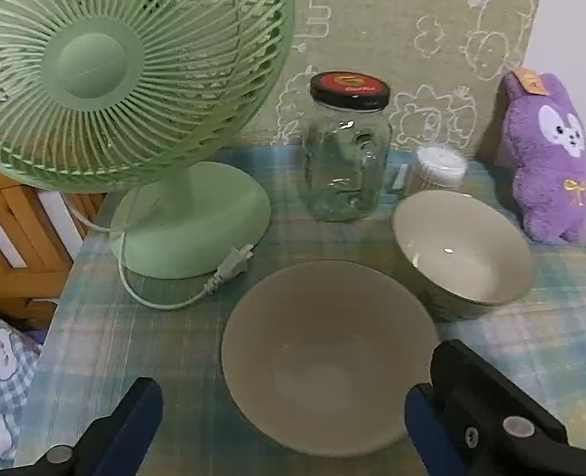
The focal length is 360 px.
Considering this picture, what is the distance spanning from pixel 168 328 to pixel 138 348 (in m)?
0.030

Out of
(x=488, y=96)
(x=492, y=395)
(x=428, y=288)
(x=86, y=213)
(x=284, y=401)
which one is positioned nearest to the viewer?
(x=492, y=395)

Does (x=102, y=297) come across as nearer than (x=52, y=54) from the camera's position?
No

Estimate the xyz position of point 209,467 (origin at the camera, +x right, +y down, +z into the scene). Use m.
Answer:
(-0.054, 0.148, 0.192)

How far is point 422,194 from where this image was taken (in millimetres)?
293

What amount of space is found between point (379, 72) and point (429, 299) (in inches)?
11.15

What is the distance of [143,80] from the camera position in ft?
0.502

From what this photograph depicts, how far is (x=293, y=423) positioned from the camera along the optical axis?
175mm

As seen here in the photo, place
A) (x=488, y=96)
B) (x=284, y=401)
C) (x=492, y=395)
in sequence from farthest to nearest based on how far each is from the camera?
(x=488, y=96) > (x=284, y=401) > (x=492, y=395)

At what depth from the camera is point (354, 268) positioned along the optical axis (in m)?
0.229

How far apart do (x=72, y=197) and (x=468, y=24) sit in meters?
0.557

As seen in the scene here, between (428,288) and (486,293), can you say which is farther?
(486,293)

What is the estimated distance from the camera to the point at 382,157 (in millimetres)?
309

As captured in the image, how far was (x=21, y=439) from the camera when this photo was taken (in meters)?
0.183

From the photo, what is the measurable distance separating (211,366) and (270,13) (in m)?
0.238

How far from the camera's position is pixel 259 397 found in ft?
0.598

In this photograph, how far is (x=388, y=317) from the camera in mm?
217

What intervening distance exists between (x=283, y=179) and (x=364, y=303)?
0.230 metres

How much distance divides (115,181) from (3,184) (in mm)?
370

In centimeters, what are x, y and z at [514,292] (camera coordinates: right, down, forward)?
(17.1, 3.6, 23.4)

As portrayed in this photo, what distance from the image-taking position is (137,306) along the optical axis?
285 mm

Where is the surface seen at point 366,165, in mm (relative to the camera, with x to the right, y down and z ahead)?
(64, -64, 304)
